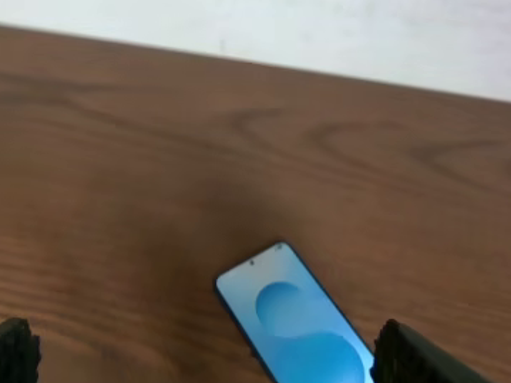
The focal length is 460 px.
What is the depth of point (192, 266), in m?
0.386
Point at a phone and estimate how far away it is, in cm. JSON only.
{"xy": [312, 352], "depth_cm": 34.2}
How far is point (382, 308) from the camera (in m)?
0.373
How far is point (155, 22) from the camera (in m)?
0.516
